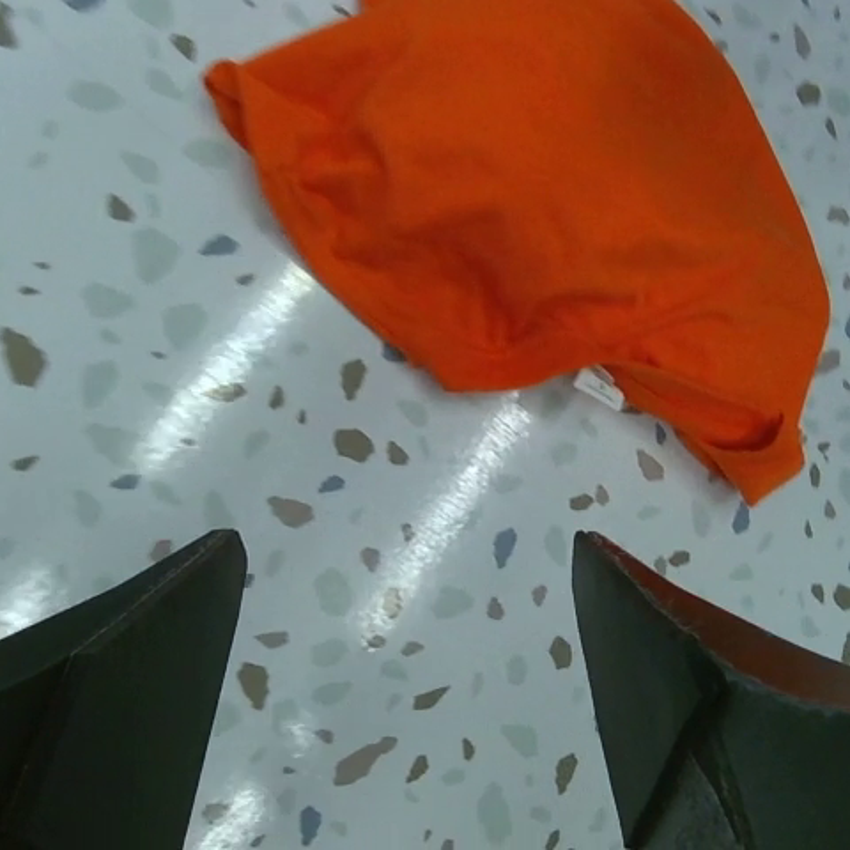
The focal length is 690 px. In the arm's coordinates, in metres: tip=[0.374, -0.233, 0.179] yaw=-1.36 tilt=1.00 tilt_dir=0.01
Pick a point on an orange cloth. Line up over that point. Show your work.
Orange cloth: pixel (535, 186)
Where the gripper would land: (310, 530)
Gap right in the picture: about 0.087 m
Gap up in the picture: about 0.147 m
Picture right, in the arm's axes = (cos(yaw), sin(yaw)) = (cos(-1.36), sin(-1.36)) = (0.209, -0.978)
Picture up, in the arm's axes = (-sin(yaw), cos(yaw)) = (0.978, 0.209)
Move = gap right * picture right + gap up * picture up = 0.087 * (0.209, -0.978) + 0.147 * (0.978, 0.209) = (0.162, -0.054) m
New position = tip + move = (0.374, -0.233) + (0.162, -0.054) = (0.536, -0.287) m
Distance to move = sqrt(0.162^2 + (-0.054)^2) = 0.171 m
Lined up already (within 0.02 m)? 0.171 >= 0.02, so no
